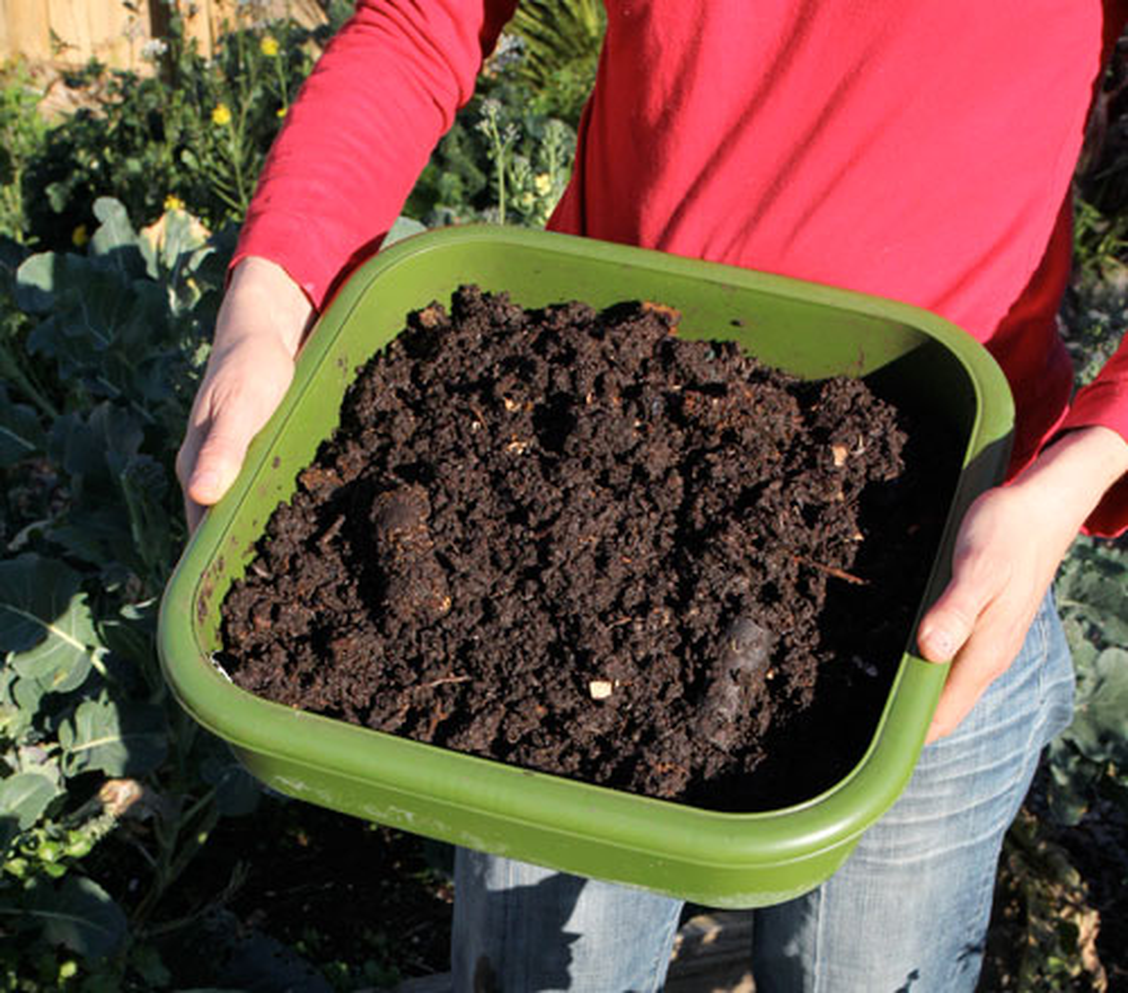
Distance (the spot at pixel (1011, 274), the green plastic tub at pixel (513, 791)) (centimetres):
46.2
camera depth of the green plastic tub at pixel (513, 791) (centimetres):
85.8
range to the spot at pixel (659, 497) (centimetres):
101.3
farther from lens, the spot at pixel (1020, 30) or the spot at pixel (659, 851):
spot at pixel (1020, 30)
